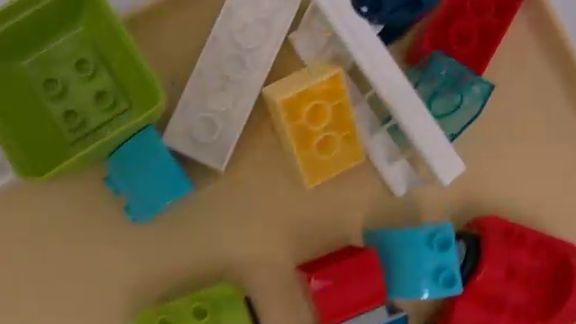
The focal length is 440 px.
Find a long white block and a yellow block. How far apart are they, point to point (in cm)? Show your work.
Long white block: pixel (352, 29), depth: about 17.6 cm
Yellow block: pixel (307, 102), depth: about 18.5 cm
Gap across the image: about 3.3 cm
Depth gap = 18.5 - 17.6 = 0.9 cm
Distance = sqrt(gap across the image^2 + depth gap^2) = sqrt(3.3^2 + 0.9^2) = 3.4 cm
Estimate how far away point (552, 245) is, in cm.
20.1
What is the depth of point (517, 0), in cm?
19.8
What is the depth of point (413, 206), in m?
0.218
